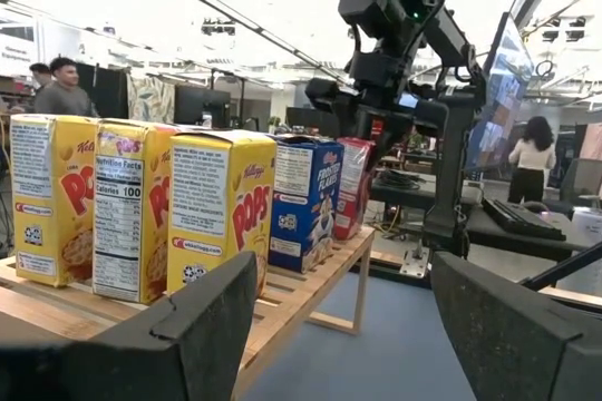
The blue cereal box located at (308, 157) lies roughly 0.215 metres from the fingertips.
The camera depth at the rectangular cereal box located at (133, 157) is 0.224 metres.
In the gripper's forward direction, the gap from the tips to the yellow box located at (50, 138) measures 0.143 metres.
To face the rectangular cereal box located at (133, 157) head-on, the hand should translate 0.123 metres to the left and 0.006 metres up.
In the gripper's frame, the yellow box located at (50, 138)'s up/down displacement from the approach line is 0.015 metres up.
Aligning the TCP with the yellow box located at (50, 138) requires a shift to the left.
